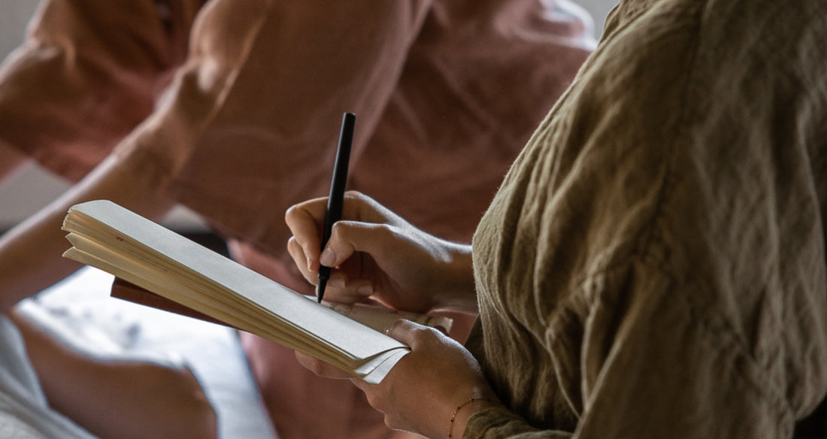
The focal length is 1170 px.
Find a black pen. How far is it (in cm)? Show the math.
Location: (336, 192)
Opposite edges: (319, 303), (349, 113)
Span in the image = √((349 - 319)² + (303 - 113)²) = 192 px
True span ≈ 14.1 cm
Depth = focal length × true span / span in the image = 1170 × 14.1 / 192 = 85.9 cm
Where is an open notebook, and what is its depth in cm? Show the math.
Location: (225, 289)
Opposite edges: (66, 220), (394, 362)
Span in the image = √((394 - 66)² + (362 - 220)²) = 357 px
True span ≈ 21.4 cm
Depth = focal length × true span / span in the image = 1170 × 21.4 / 357 = 70.1 cm
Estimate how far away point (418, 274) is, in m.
0.88
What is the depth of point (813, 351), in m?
0.59
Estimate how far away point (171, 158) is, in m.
1.02
